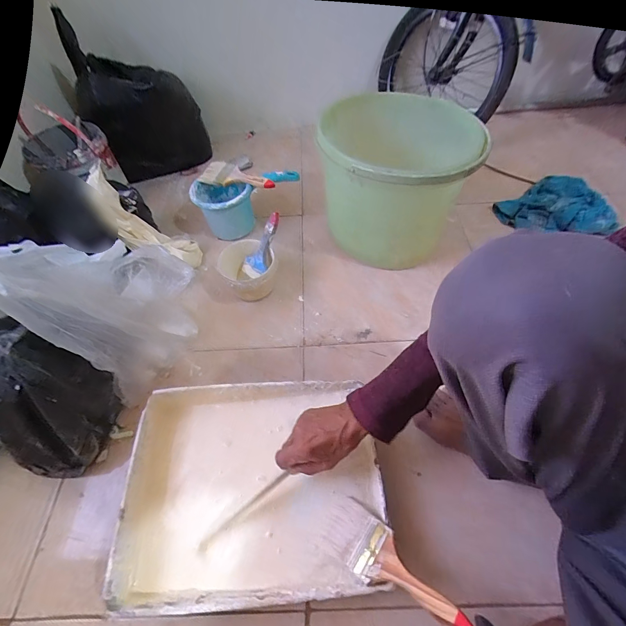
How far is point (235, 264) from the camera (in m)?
0.654
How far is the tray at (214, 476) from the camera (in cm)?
48.9
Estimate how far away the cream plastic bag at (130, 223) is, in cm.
73.3
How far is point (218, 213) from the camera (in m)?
0.748
